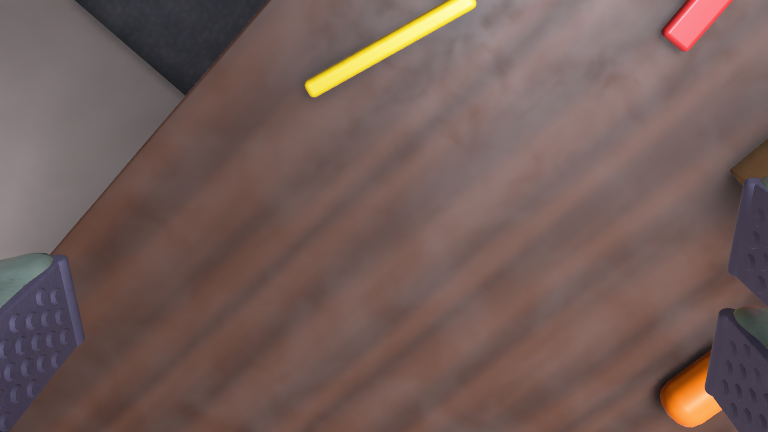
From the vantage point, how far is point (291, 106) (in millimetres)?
382

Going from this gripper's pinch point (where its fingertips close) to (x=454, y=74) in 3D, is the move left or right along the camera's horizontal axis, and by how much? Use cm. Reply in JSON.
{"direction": "right", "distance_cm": 3.6}

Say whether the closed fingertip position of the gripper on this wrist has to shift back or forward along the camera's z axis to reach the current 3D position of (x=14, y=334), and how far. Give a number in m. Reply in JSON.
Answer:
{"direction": "back", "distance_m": 0.020}

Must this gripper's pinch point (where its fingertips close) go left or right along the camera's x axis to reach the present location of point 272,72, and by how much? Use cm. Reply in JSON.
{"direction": "left", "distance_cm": 6.3}

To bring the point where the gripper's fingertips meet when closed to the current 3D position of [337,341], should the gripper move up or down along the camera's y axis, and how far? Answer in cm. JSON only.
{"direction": "down", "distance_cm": 6.6}

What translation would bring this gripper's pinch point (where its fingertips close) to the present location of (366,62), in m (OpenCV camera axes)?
(-0.012, -0.095, 0.233)

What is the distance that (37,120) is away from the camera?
0.795 metres

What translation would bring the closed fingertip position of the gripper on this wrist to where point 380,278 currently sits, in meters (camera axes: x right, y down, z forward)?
(-0.005, 0.024, 0.293)

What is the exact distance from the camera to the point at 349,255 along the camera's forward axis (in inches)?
16.41

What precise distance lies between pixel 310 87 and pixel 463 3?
90 mm

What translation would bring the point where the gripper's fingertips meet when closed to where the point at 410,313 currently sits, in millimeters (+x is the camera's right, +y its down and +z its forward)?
(14, 47, 302)

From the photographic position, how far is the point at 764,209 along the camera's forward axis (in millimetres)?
114

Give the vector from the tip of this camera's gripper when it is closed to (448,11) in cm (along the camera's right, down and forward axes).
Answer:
(3.0, -11.9, 22.2)

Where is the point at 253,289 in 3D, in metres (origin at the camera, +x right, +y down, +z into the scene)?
(-0.081, 0.045, 0.426)

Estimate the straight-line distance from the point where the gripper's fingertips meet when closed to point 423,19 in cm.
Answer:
25.3

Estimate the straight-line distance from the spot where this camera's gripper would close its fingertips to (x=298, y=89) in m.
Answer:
0.267

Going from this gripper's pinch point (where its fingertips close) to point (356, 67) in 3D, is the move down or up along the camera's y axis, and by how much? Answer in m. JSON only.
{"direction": "up", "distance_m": 0.093}

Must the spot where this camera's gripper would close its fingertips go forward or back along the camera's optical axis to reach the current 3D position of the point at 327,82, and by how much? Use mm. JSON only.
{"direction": "forward", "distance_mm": 237}
